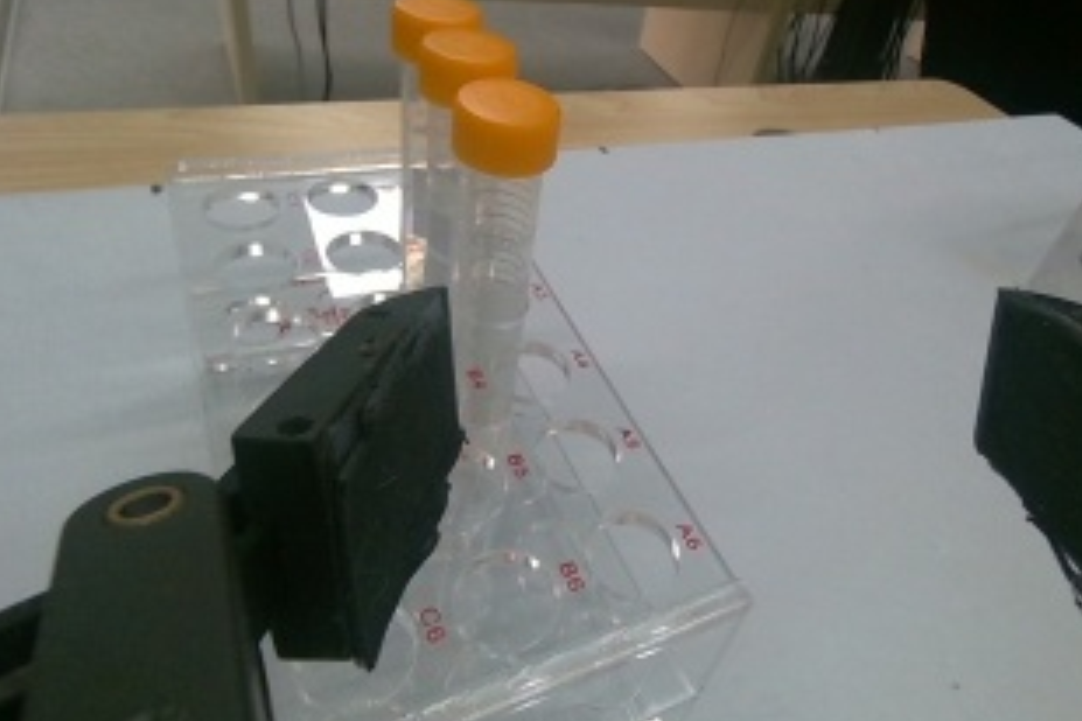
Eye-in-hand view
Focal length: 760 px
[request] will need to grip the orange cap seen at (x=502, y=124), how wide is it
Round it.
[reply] Edge to edge, the orange cap seen at (x=502, y=124) spans 0.02 m.
